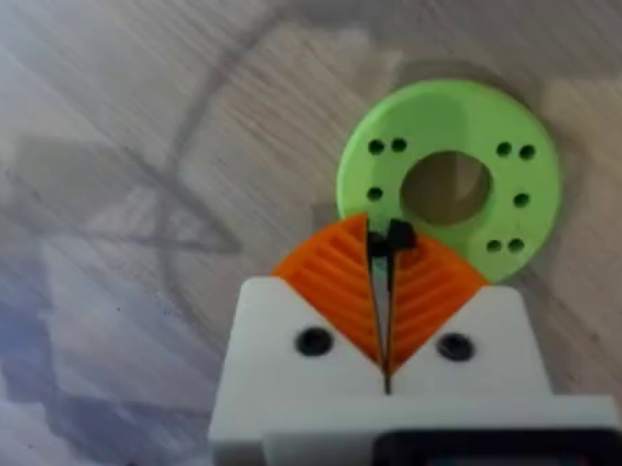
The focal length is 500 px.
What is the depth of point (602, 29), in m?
0.191
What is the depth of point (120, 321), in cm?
24.9
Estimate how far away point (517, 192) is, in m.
0.188
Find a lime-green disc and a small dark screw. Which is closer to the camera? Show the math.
Lime-green disc: pixel (443, 115), depth ~ 18.2 cm
Small dark screw: pixel (315, 341), depth ~ 13.8 cm
Compare the depths: 13.8 < 18.2
Answer: small dark screw
